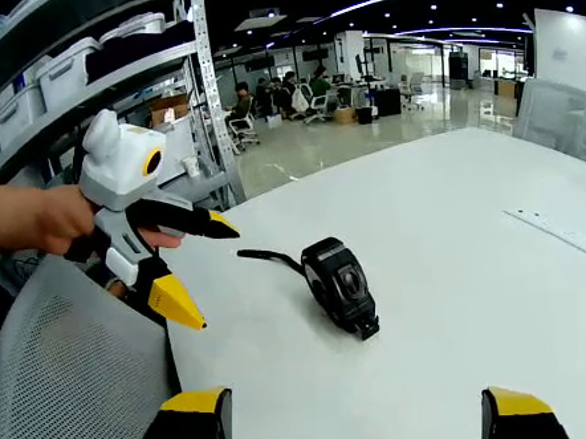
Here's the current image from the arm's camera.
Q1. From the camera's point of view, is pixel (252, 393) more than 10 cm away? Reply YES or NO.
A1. YES

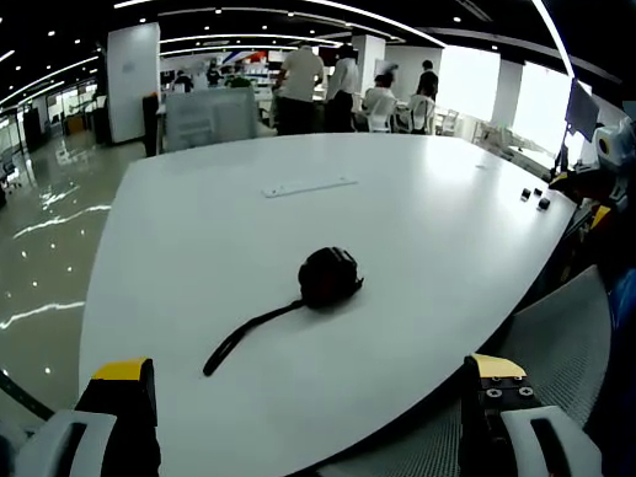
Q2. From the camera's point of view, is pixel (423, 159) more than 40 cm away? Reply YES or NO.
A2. YES

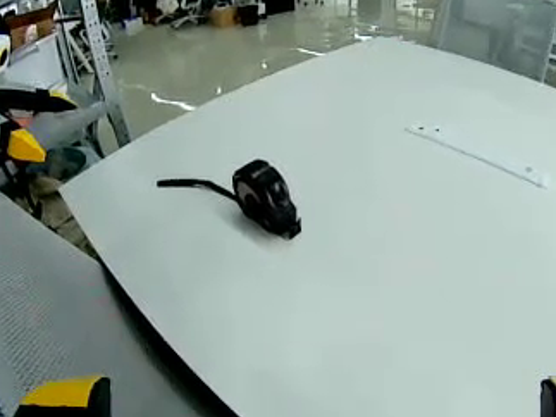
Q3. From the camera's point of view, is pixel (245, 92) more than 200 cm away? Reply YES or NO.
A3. NO

